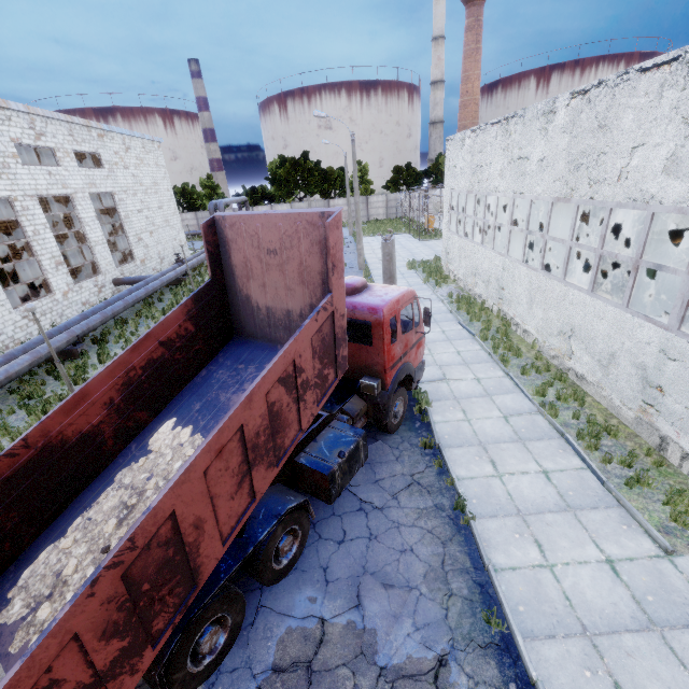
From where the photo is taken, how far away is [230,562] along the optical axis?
493 cm

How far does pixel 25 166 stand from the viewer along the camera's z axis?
61.0 ft

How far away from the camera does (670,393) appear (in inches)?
297

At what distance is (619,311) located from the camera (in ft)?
28.6

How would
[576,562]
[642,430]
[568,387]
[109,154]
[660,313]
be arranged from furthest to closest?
[109,154]
[660,313]
[568,387]
[642,430]
[576,562]

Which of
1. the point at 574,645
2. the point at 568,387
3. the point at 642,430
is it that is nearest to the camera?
the point at 574,645

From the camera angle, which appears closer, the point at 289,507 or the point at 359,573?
the point at 289,507

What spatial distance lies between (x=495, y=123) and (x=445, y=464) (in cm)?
1410

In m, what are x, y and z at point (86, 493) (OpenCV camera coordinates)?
(-4.22, 2.44, 5.64)

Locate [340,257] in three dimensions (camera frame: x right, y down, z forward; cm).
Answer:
(-6, -137, 543)

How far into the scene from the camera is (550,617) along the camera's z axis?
526 cm

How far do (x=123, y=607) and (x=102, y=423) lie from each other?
10.7ft

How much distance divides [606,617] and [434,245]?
99.1ft

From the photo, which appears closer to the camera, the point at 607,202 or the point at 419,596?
the point at 419,596

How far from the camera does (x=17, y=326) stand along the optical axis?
56.9ft

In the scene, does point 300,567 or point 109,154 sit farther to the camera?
point 109,154

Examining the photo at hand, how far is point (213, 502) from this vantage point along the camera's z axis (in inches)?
164

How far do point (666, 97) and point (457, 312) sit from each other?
407 inches

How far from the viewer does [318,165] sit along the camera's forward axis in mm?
53594

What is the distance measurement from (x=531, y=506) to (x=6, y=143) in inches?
1072

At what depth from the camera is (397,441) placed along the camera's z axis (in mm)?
8984

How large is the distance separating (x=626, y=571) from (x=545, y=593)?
150 cm

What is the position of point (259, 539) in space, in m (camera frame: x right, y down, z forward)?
(-1.28, 2.96, 5.21)
